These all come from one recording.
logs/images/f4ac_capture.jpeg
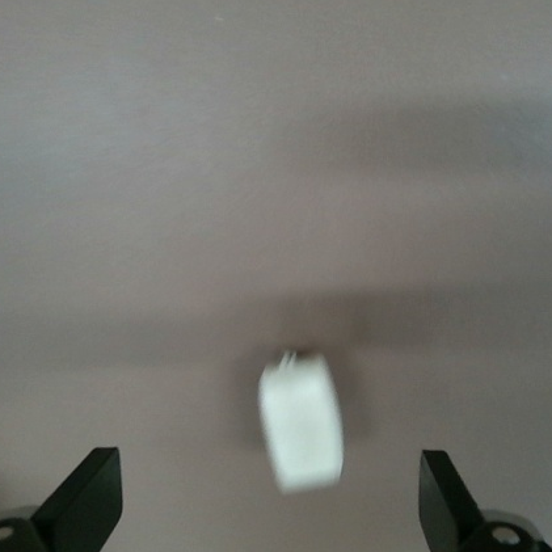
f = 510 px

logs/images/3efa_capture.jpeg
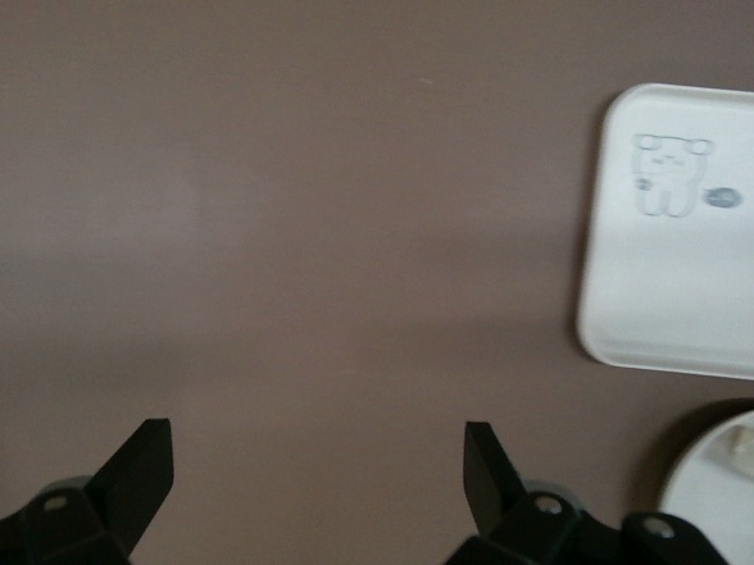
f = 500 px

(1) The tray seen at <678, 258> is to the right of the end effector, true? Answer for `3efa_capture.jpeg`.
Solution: yes
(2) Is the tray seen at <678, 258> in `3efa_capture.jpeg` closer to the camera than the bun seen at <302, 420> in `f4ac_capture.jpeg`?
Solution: no
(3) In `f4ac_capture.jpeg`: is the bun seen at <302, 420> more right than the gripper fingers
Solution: yes
